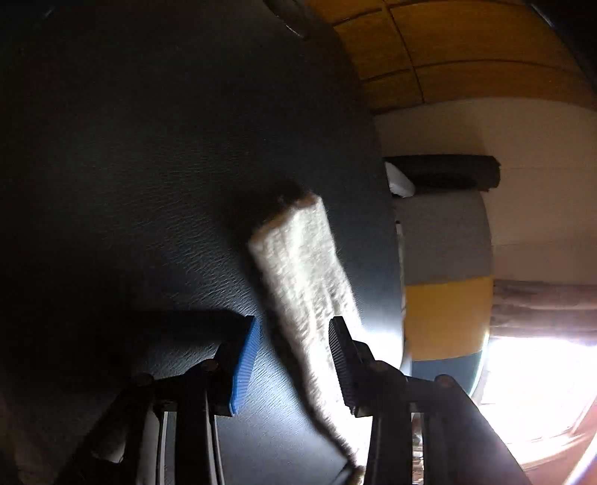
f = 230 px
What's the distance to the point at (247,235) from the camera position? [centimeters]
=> 13.8cm
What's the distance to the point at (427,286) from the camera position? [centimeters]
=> 87.1cm
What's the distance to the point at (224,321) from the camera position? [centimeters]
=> 12.0cm
